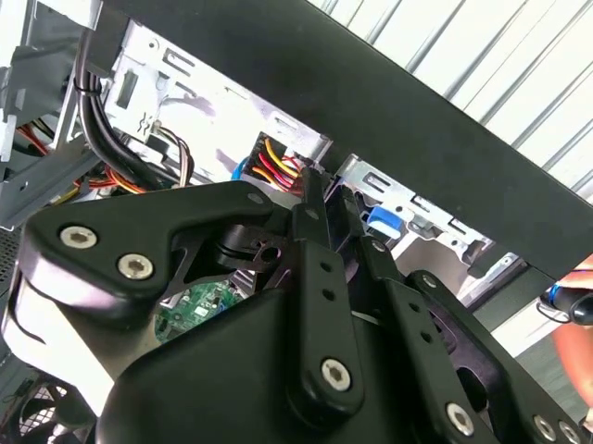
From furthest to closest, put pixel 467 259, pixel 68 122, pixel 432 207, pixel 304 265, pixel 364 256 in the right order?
pixel 68 122 > pixel 467 259 > pixel 432 207 > pixel 364 256 > pixel 304 265

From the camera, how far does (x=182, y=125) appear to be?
319 mm

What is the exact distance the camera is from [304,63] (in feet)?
0.426

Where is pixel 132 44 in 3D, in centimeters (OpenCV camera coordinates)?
(-5.9, -6.4, 13.2)

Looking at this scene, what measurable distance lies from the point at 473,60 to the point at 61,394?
48.8 centimetres

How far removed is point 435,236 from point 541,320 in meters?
0.346

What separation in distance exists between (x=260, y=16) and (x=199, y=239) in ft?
0.260

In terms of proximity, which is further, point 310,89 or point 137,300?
point 310,89

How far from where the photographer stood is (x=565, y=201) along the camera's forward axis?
15.3 cm

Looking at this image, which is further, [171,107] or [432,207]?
[171,107]

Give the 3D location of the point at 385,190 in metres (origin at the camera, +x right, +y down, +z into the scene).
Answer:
(0.039, -0.013, 0.158)

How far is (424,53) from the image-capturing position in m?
0.285

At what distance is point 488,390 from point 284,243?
0.070 m

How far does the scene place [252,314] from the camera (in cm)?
7.8

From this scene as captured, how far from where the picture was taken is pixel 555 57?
28.6 centimetres

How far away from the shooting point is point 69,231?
0.232 ft

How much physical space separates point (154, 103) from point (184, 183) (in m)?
0.060

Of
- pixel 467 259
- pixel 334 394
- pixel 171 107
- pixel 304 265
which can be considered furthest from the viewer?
pixel 171 107

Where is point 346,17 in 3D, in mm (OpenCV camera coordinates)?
(38, -154, 276)

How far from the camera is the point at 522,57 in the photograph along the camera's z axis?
28.6 centimetres

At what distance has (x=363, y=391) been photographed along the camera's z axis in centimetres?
6.4

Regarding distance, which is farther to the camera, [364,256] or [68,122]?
[68,122]

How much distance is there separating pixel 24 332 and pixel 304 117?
0.108 m
